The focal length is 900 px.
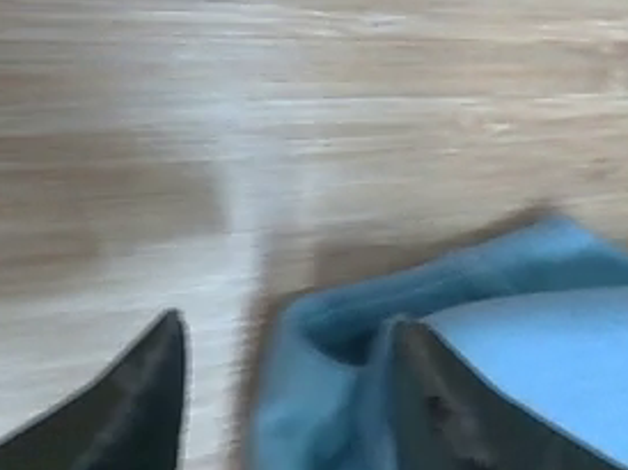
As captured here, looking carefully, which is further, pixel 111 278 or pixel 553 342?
pixel 553 342

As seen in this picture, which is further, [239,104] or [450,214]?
[450,214]

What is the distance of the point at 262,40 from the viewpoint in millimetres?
163

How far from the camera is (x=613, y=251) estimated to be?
0.226 meters

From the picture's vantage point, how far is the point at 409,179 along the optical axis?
190 millimetres

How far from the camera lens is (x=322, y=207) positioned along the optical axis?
181mm

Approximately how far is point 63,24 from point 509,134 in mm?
101

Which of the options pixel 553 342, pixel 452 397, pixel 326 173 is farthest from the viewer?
pixel 553 342

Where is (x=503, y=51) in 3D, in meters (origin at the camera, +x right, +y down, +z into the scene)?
(0.040, -0.039, 0.191)

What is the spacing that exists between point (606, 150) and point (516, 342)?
5.4 centimetres

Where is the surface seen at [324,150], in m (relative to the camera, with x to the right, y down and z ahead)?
(0.002, -0.017, 0.177)

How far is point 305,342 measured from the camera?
183 mm

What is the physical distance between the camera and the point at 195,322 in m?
0.175

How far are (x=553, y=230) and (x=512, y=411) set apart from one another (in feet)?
0.389

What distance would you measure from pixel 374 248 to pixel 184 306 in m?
0.043

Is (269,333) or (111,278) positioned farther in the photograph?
(269,333)

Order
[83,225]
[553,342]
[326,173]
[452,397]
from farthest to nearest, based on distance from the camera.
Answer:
[553,342] → [326,173] → [83,225] → [452,397]

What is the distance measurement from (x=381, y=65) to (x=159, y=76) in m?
0.046

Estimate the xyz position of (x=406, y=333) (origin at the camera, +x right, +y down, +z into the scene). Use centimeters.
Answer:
(1.4, 1.5, 13.7)

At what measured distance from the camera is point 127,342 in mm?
168

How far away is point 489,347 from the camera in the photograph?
19.6cm

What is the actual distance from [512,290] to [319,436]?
58 millimetres

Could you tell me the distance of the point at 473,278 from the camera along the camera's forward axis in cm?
20.3
